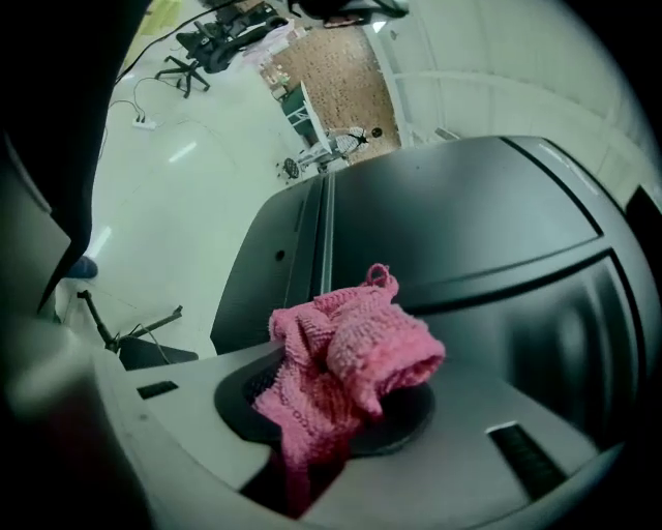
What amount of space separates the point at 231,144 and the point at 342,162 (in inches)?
130.99

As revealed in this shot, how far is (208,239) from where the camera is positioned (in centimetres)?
101.6

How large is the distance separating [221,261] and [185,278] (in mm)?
326

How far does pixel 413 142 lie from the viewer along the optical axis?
10.379 ft

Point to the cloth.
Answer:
(345, 362)

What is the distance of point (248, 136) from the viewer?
1.575 m

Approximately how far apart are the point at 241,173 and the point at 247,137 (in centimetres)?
67.2

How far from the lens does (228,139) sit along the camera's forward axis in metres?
1.272

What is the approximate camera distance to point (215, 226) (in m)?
1.091

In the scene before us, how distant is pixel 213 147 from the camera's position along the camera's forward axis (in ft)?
3.642

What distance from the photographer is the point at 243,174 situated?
145.7 cm

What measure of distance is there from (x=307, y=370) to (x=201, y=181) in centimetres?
157.2

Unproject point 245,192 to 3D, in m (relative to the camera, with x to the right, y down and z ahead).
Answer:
(-0.861, -0.753, 1.458)

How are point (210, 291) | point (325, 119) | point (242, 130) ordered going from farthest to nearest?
point (325, 119)
point (242, 130)
point (210, 291)

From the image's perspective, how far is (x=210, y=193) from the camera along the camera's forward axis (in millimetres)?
1078

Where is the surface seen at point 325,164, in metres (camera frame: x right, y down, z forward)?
(-0.059, -2.782, 3.951)

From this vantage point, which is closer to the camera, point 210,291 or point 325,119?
point 210,291
